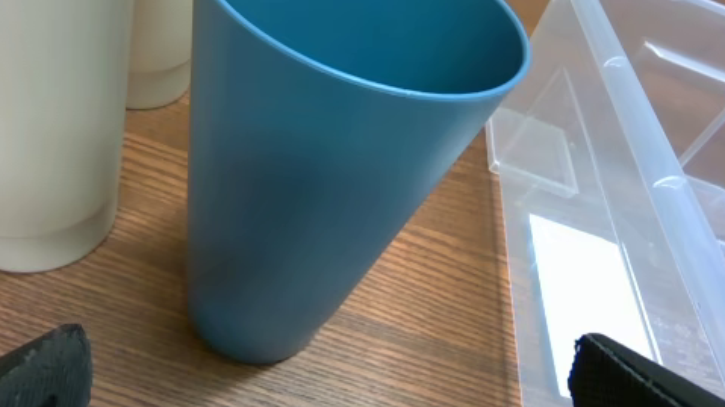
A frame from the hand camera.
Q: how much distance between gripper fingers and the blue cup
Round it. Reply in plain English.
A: About 5cm from the blue cup.
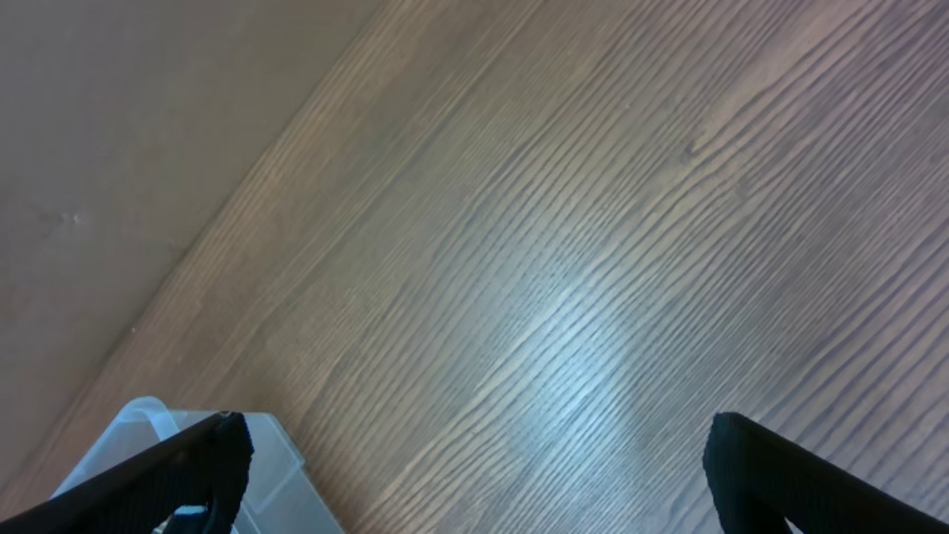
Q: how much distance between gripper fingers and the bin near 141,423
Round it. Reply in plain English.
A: About 39cm from the bin near 141,423.
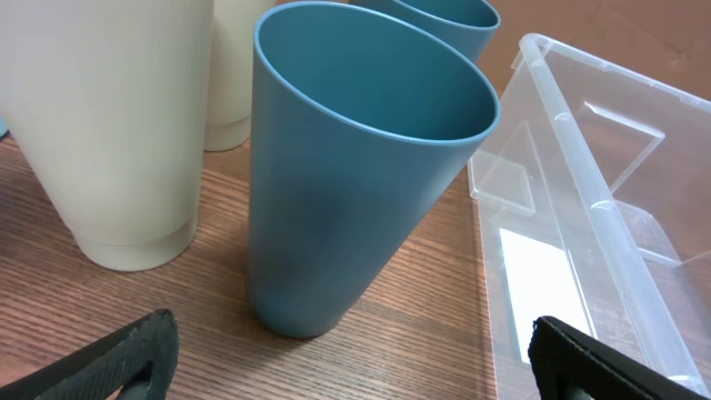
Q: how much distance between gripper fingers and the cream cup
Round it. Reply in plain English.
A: About 12cm from the cream cup.
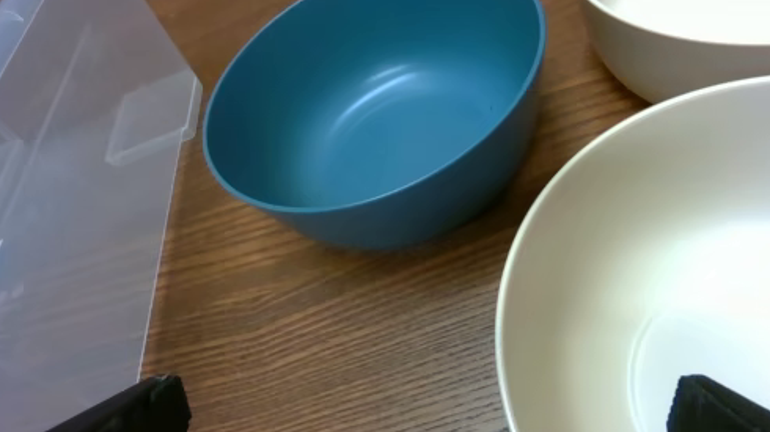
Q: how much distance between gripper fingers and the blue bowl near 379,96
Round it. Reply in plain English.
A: About 24cm from the blue bowl.
